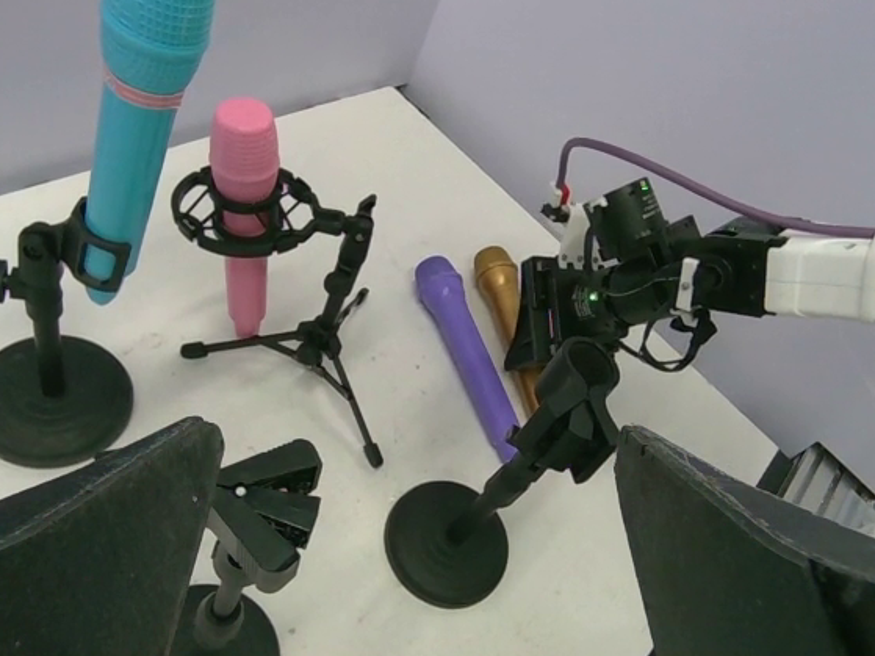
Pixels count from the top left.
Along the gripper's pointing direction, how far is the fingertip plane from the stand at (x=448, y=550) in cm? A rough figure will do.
I'd say 15 cm.
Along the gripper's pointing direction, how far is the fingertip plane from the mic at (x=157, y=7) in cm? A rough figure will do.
I'd say 20 cm.
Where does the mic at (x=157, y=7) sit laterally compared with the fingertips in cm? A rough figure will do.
From here, 11 cm to the left.
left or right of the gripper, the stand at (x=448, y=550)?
Confirmed: right.
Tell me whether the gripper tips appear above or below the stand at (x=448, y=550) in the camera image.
The gripper tips appear above the stand at (x=448, y=550) in the camera image.
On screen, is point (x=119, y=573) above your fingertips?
No.
